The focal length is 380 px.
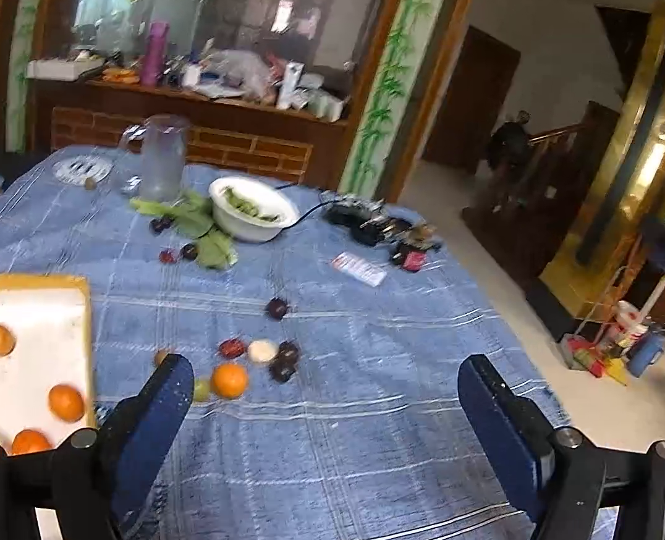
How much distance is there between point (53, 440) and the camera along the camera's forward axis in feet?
0.781

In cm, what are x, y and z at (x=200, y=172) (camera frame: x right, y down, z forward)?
(-28.1, -20.6, 75.8)

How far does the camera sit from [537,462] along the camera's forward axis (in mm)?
63

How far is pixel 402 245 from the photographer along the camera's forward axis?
2.224ft

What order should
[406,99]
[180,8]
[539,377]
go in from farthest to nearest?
[406,99] > [180,8] > [539,377]

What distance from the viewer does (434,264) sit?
723mm

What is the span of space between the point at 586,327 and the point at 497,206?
171.6 centimetres

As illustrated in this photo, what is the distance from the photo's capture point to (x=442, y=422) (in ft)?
1.326

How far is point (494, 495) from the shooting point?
1.057 feet

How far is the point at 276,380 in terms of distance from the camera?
39.3 cm

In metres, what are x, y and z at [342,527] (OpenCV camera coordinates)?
(0.009, 0.218, 0.269)

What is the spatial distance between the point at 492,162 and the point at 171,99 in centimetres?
327.7

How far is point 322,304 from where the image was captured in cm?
52.7

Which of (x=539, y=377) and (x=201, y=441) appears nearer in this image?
(x=201, y=441)

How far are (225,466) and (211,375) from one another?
95mm

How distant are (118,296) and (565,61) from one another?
5.508 m

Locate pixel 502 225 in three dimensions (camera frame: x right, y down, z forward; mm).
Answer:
(1576, -398, 3271)

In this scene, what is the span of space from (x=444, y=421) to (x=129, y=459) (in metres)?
0.403

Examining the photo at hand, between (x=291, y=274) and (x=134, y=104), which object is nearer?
(x=291, y=274)

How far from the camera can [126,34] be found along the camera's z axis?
108.3cm

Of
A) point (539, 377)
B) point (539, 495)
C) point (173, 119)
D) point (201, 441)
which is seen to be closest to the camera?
point (539, 495)

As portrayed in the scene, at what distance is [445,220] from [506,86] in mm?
2805

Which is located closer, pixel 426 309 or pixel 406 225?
pixel 426 309
